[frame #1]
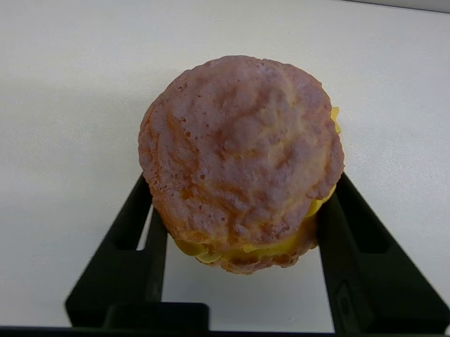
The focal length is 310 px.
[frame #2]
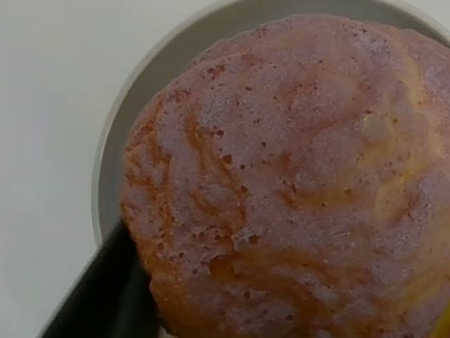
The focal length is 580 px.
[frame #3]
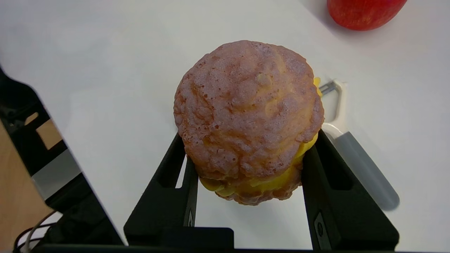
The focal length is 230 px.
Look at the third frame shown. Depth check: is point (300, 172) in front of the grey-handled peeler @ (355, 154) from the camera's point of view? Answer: Yes
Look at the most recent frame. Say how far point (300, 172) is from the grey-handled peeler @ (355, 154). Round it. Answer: ~6 inches
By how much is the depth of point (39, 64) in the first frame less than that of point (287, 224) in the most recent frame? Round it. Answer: 4 inches
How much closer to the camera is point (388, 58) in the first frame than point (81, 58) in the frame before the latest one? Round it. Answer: 3 inches
